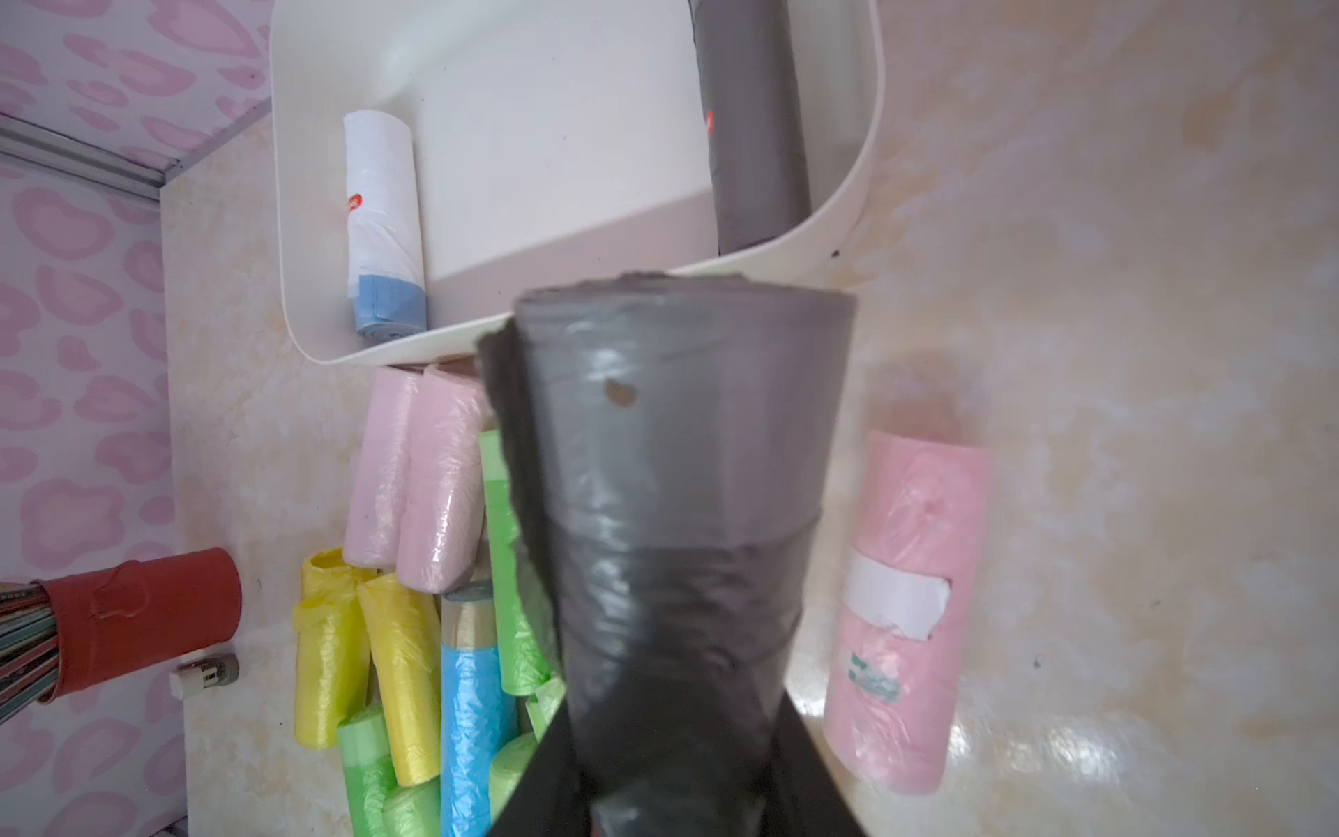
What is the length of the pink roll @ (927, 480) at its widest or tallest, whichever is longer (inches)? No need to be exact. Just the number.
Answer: 5
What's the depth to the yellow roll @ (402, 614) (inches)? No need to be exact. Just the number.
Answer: 12
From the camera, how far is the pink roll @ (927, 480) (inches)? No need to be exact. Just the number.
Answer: 7
